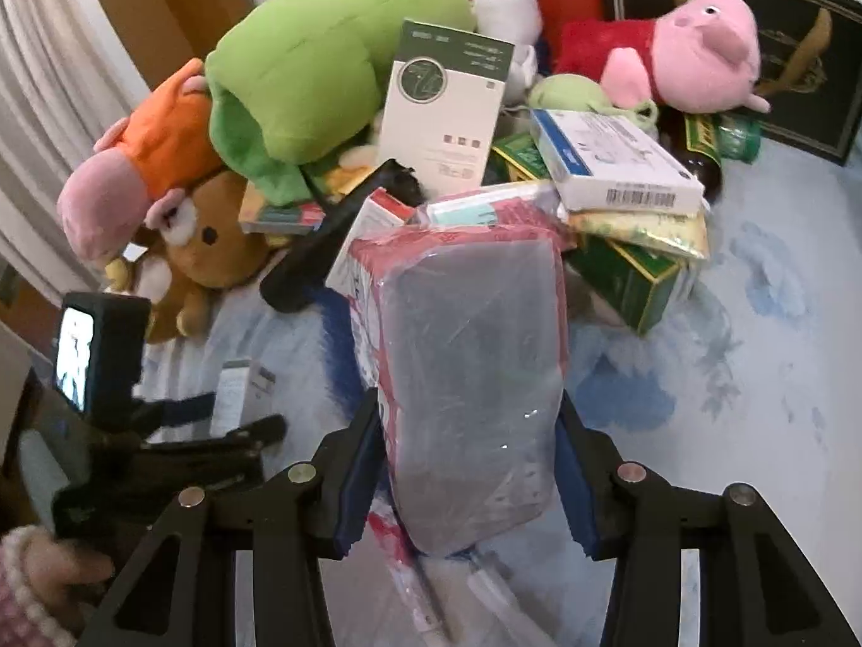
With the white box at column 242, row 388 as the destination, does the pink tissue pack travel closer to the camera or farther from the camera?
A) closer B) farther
B
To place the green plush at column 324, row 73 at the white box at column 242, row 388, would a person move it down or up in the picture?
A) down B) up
A
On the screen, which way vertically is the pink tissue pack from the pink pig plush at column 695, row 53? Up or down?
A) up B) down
B
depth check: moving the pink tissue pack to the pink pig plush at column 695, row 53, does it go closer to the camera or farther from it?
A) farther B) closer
A
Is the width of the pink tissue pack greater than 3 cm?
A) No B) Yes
B
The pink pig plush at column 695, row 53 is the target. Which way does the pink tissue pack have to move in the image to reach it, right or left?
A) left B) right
B
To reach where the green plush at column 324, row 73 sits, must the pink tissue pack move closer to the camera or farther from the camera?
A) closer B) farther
B
